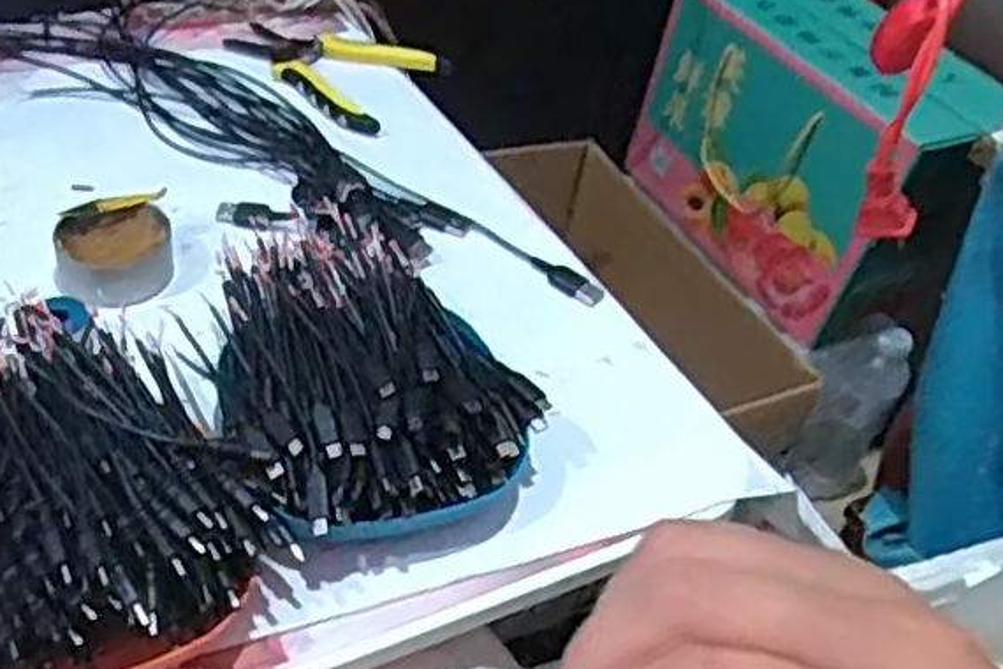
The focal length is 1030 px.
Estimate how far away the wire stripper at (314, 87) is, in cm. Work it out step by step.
Opposite edges: (225, 39), (437, 74)
Actual size ≈ 15.8 cm
Size in the image = √((437 − 225)² + (74 − 39)²) = 215 px
Distance from the camera = focal length × actual size ÷ size in the image = 1030 × 15.8 ÷ 215 = 75.7 cm
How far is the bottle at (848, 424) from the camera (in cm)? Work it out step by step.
Opposite edges: (868, 332), (826, 499)
Actual size ≈ 18.2 cm
Size in the image = √((868 − 826)² + (499 − 332)²) = 172 px
Distance from the camera = focal length × actual size ÷ size in the image = 1030 × 18.2 ÷ 172 = 109.0 cm
